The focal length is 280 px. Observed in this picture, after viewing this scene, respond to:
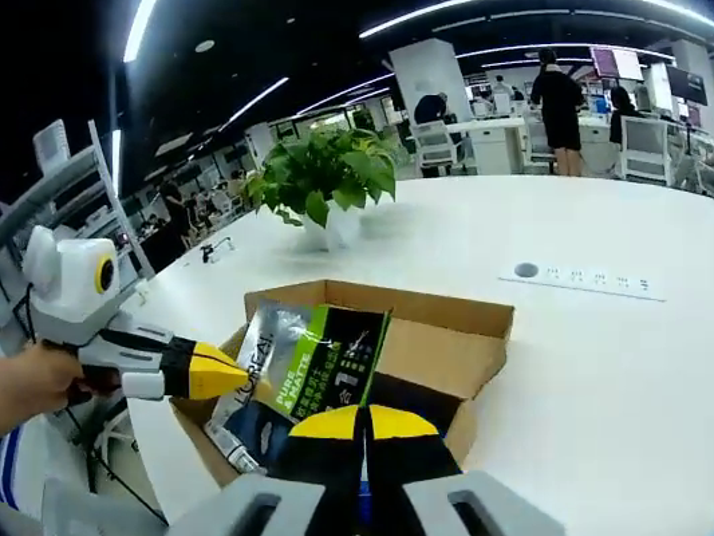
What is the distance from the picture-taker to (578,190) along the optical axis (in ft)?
1.908

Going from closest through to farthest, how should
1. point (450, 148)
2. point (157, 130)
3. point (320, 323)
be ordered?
point (320, 323) < point (450, 148) < point (157, 130)

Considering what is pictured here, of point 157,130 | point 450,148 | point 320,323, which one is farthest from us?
point 157,130

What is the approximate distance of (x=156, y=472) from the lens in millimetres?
248

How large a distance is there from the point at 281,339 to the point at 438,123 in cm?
328.4

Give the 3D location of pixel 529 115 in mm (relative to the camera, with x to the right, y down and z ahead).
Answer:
(1694, -1544, 2120)

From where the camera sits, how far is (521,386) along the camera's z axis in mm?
238

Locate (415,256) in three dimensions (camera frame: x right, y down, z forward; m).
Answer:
(0.115, -0.023, 0.545)

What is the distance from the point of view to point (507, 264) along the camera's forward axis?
1.397 feet

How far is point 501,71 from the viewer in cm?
411.3

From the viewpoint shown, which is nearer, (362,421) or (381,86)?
(362,421)

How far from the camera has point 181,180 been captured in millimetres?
5429

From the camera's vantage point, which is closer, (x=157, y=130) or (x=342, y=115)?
(x=157, y=130)

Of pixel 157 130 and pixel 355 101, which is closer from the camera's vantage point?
pixel 157 130

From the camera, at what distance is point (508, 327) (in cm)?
26.9

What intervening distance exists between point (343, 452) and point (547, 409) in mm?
246

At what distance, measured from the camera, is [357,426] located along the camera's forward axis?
0.086 m

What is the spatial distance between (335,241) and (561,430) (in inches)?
23.94

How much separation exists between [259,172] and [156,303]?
69.5cm

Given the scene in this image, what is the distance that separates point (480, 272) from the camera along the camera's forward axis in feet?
1.417

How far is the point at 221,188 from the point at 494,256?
634.5 cm

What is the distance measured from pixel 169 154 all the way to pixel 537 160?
22.717ft

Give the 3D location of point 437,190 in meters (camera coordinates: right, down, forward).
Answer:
(0.262, -0.255, 0.877)
